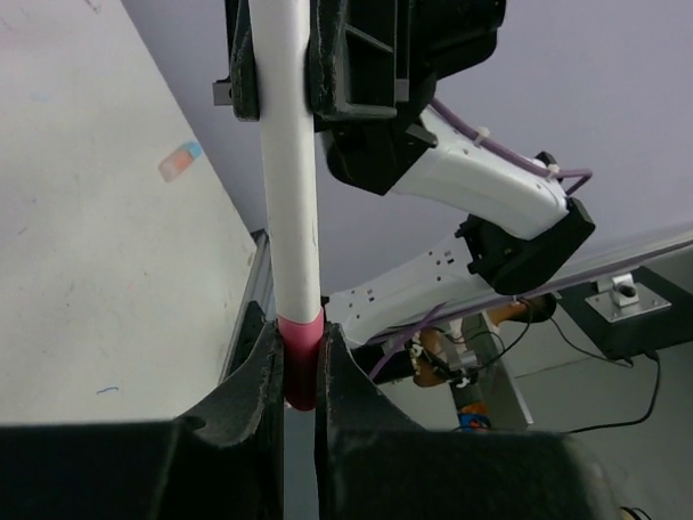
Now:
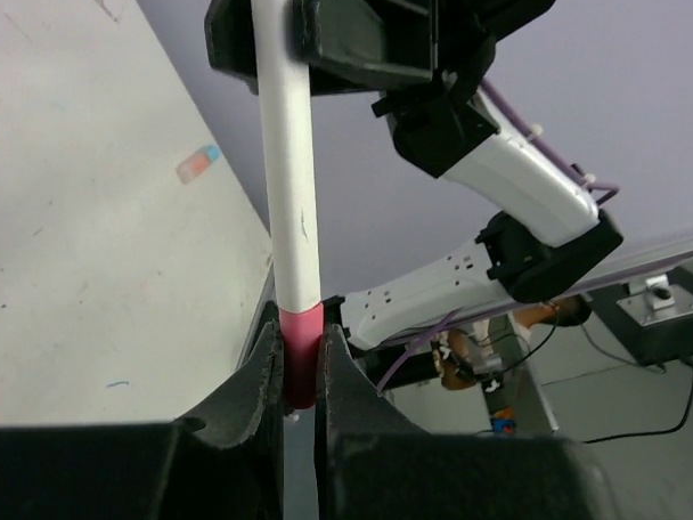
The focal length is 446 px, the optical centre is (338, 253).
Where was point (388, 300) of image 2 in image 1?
[371, 299]
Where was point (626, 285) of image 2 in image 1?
[594, 283]
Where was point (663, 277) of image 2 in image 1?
[629, 276]
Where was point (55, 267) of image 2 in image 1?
[41, 268]
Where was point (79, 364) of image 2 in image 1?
[68, 370]
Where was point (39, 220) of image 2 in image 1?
[23, 219]
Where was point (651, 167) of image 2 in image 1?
[620, 170]
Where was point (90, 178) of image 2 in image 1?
[74, 175]
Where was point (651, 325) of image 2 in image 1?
[618, 321]
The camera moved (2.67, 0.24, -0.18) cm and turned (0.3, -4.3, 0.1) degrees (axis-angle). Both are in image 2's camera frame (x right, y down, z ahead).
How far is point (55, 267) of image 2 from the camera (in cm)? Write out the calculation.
In image 1: (41, 268)
Lens distortion: small
With the camera's turn undone = (41, 268) rotated by (-0.3, 4.3, -0.1) degrees = (87, 270)
Parallax in x = 87 - 55 = 32 px
Pixels from centre = 87 - 338 = -251 px
Depth = (focal length * move right - pixels from centre * move ahead) / parallax = (446 * 2.67 - (-251) * (-0.18)) / 32 = (1190.82 - 45.18) / 32 = 1145.64 / 32 = 35.8 cm
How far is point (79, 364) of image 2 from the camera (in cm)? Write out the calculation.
In image 1: (68, 370)
Lens distortion: small
With the camera's turn undone = (68, 370) rotated by (-0.3, 4.3, -0.1) degrees = (112, 368)
Parallax in x = 112 - 79 = 33 px
Pixels from centre = 112 - 338 = -226 px
Depth = (focal length * move right - pixels from centre * move ahead) / parallax = (446 * 2.67 - (-226) * (-0.18)) / 33 = (1190.82 - 40.68) / 33 = 1150.14 / 33 = 34.9 cm
